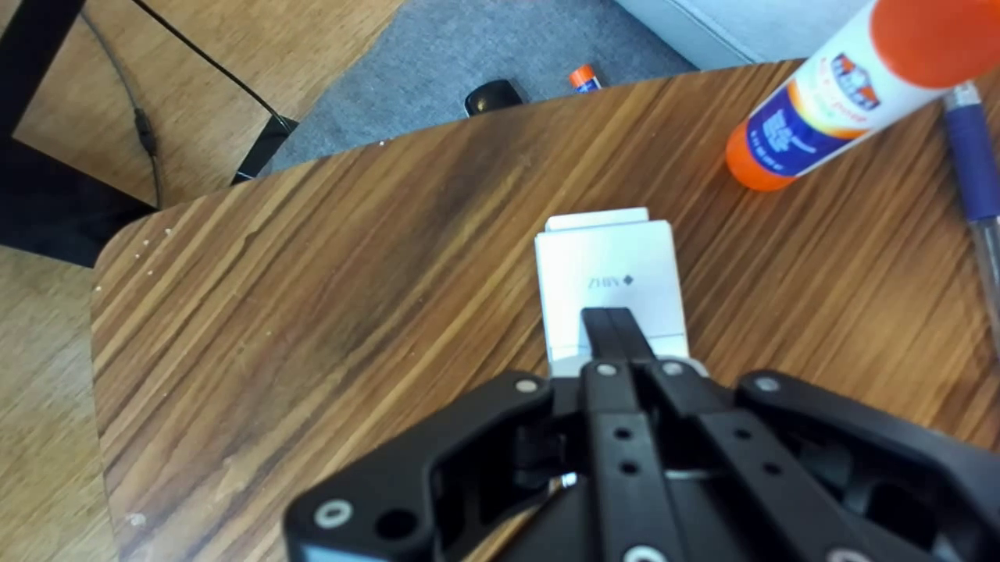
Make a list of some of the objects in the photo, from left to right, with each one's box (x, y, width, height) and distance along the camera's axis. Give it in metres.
1. black computer mouse: [465, 80, 58, 36], 0.667 m
2. glue stick: [569, 64, 33, 29], 0.673 m
3. glue stick: [726, 0, 274, 191], 0.123 m

